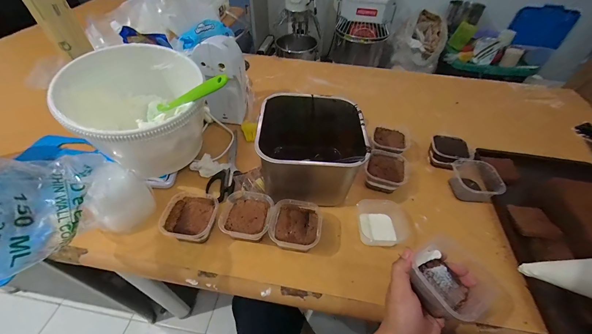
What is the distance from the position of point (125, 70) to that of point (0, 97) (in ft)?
1.147

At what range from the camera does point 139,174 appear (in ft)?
1.367

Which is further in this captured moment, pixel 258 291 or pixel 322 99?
pixel 322 99

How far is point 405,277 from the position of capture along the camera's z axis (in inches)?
10.98

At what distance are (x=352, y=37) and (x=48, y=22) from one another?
5.072 ft

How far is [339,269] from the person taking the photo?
1.293 ft

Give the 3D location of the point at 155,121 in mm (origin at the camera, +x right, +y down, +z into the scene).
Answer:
(-253, -82, 451)

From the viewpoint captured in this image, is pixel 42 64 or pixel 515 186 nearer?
pixel 515 186

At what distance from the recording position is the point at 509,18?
1515 millimetres

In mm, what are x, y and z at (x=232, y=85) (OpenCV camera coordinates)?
(-134, -171, 531)

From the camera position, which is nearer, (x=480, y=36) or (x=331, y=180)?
(x=331, y=180)

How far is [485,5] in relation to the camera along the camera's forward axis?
159.0 centimetres

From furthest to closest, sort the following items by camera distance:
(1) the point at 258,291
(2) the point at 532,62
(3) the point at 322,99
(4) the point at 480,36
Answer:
(2) the point at 532,62 → (4) the point at 480,36 → (3) the point at 322,99 → (1) the point at 258,291

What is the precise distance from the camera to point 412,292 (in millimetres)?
273

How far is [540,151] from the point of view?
2.444 feet

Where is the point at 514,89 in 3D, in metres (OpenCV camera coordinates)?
(0.644, -0.229, 0.740)

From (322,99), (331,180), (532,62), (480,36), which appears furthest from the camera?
(532,62)

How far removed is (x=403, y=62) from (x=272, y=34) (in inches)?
45.21

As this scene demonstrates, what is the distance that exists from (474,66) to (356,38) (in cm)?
80.7

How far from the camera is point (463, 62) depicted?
1650 millimetres

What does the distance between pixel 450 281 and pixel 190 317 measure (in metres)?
1.002

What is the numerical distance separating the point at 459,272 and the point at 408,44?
5.284 ft

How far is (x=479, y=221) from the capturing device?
1.472 ft
